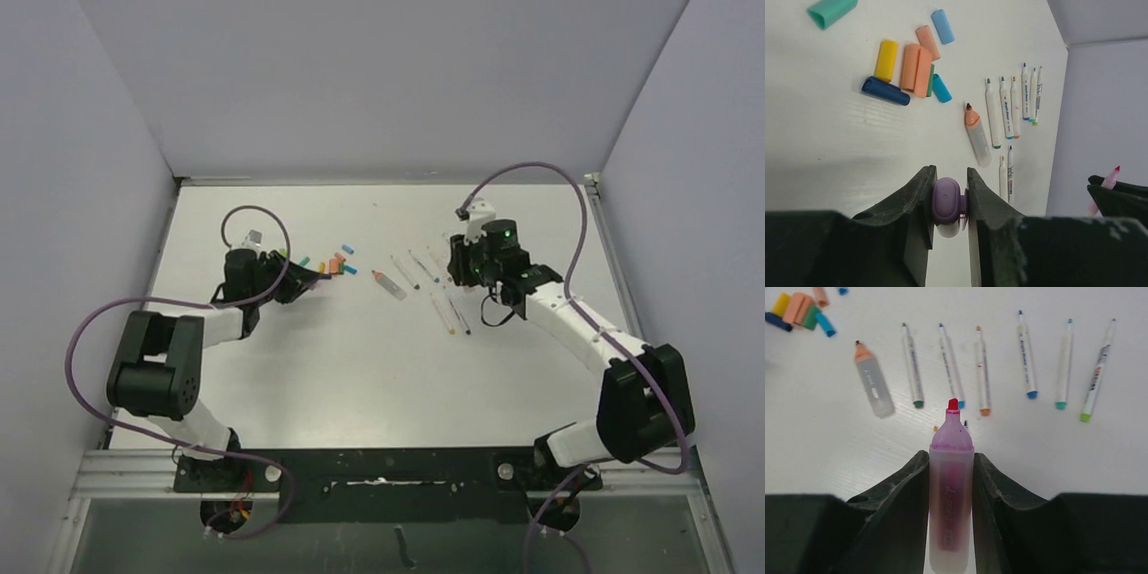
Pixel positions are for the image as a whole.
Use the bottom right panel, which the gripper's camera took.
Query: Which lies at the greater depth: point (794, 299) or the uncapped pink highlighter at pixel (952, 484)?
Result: My answer is point (794, 299).
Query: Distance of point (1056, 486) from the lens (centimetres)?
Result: Roughly 27.5cm.
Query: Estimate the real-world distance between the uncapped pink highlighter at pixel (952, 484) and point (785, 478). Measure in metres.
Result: approx 0.281m
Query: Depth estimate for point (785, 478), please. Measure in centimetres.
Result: Approximately 29.5cm.
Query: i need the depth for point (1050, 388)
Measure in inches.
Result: I'd say 11.1in.
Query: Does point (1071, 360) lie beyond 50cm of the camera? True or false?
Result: false
